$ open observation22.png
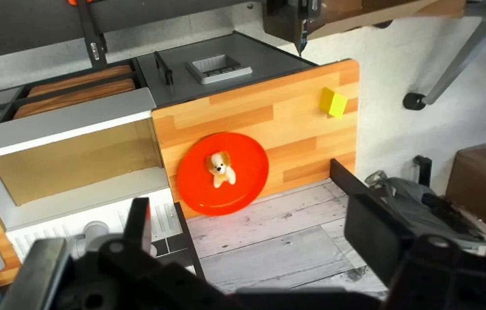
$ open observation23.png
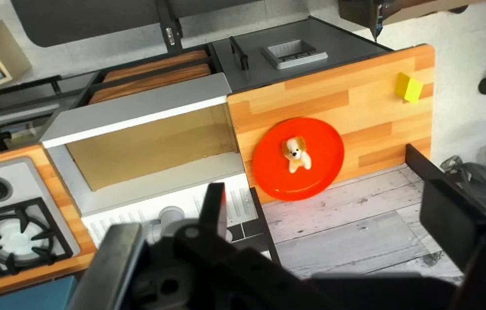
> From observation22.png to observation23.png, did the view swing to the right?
no
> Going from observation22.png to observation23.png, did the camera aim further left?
yes
